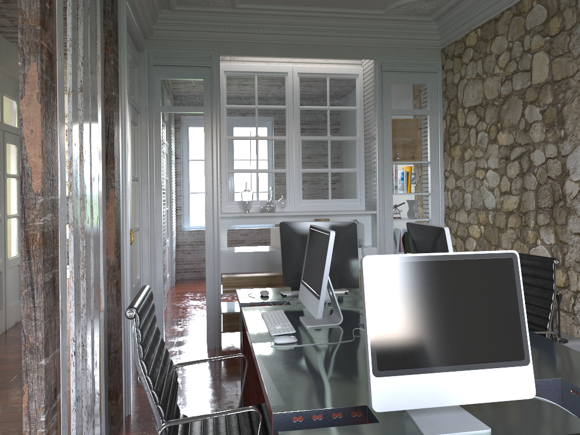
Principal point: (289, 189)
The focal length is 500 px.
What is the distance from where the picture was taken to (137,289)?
4.07 metres

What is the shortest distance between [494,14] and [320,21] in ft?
4.90

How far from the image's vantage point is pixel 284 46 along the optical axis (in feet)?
15.4

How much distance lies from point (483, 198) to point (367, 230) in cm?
120

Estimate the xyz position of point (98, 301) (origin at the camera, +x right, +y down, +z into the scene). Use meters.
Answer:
(-1.00, 0.58, 2.61)

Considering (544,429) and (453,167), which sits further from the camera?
(453,167)

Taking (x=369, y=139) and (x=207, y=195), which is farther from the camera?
(x=369, y=139)

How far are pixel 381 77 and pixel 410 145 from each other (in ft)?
2.43

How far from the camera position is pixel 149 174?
4.45 meters

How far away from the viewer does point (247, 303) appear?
3041 mm

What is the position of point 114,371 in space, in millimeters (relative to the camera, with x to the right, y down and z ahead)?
(-1004, 1041, 2871)

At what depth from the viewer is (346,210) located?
16.0 feet

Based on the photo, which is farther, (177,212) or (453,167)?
(177,212)

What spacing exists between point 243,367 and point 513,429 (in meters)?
1.76

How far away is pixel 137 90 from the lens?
421cm

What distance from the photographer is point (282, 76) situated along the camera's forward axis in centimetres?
503

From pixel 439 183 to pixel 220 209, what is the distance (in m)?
2.14

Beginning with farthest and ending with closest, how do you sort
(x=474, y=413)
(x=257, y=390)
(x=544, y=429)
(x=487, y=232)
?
1. (x=487, y=232)
2. (x=257, y=390)
3. (x=474, y=413)
4. (x=544, y=429)

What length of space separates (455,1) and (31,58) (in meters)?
3.62

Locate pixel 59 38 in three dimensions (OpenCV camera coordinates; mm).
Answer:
(-909, -597, 1981)

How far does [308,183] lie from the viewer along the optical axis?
16.6 ft

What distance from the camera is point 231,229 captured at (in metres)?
8.33

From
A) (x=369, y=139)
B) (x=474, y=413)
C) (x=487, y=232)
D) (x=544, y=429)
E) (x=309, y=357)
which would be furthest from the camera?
(x=369, y=139)
